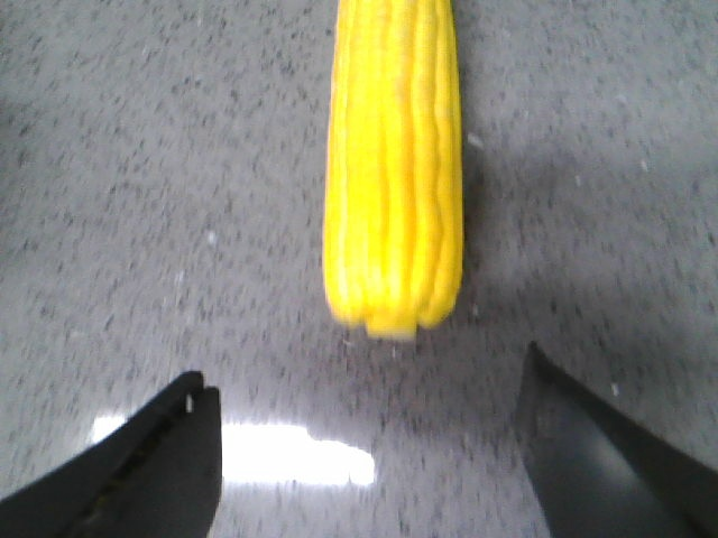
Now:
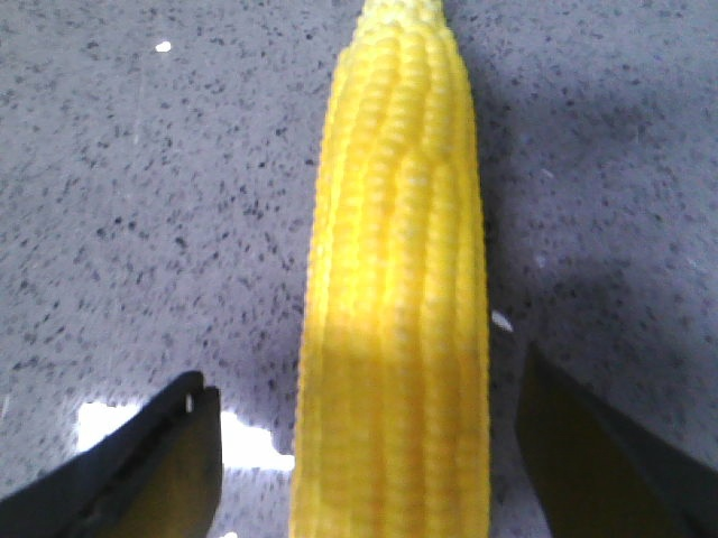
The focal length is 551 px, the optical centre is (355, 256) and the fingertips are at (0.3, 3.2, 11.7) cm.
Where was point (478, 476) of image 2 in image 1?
[454, 220]
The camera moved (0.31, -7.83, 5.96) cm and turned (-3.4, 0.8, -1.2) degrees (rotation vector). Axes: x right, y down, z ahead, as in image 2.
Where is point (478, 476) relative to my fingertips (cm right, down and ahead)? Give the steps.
In image 1: (454, 220)
Lens distortion: small
Corrected for the turn = (454, 220) rotated by (3.4, -0.8, 1.2) degrees = (448, 189)
Parallax in y = 189 - 476 = -287 px
Pixels from centre = 189 - 256 = -67 px
Depth = (focal length × move down - pixels from centre × move ahead) / parallax = (551 × (-7.83) - (-67) × 5.96) / (-287) = (-4314.33 - (-399.32)) / (-287) = -3915.01 / (-287) = 13.6 cm
Right of the camera = (x - centre x) × depth / focal length = (478 - 355) × 13.6 / 551 = 3.0 cm
Down from the camera = (y - centre y) × depth / focal length = (476 - 256) × 13.6 / 551 = 5.4 cm
From the fingertips = (right, down, depth) - fingertips = (3.0, 5.4, 13.6) - (0.3, 3.2, 11.7) = (2.7, 2.2, 1.9) cm
Between the fingers? no
